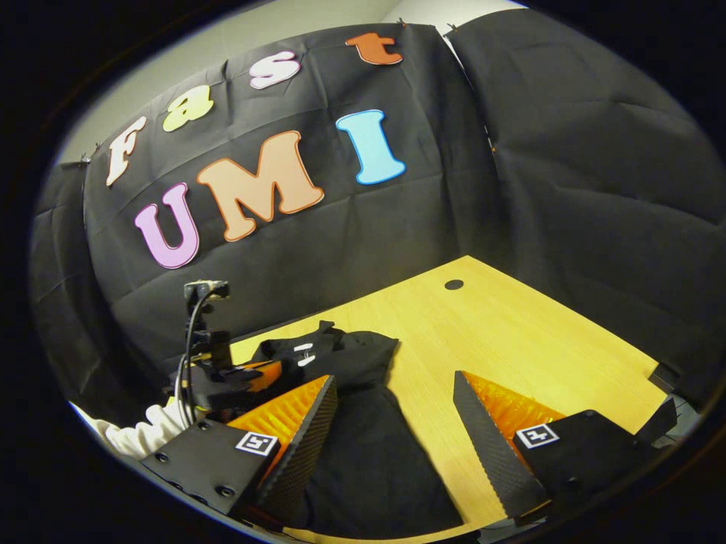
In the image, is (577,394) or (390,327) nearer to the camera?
(577,394)

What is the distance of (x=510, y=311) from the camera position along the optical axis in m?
0.420

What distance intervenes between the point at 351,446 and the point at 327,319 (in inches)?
18.25

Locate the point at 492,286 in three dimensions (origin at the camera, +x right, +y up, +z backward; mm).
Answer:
(307, -33, -535)

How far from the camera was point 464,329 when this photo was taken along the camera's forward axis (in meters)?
0.425

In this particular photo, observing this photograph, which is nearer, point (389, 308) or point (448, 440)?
point (448, 440)

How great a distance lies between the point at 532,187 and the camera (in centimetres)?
65.4

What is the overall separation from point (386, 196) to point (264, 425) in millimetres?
766

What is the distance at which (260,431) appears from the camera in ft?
0.249

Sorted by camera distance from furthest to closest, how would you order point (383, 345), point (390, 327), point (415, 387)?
point (390, 327)
point (383, 345)
point (415, 387)

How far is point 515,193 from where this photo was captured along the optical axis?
29.00 inches

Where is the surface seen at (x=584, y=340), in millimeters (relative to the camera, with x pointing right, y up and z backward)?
(342, -110, -256)

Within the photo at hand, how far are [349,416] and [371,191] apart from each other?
686mm

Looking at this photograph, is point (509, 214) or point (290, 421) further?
point (509, 214)

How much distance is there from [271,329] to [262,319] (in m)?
0.051

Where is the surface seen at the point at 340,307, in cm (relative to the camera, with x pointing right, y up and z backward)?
(-6.7, -11.9, -73.4)

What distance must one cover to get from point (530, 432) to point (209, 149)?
98.1cm

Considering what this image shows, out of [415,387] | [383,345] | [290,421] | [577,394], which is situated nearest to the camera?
[290,421]

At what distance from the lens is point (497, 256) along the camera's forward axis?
0.863 m

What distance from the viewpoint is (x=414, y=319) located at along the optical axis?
529mm

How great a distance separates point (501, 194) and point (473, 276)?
44.2 centimetres

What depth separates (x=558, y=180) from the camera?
54.5cm

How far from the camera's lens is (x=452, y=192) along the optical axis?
2.519 ft
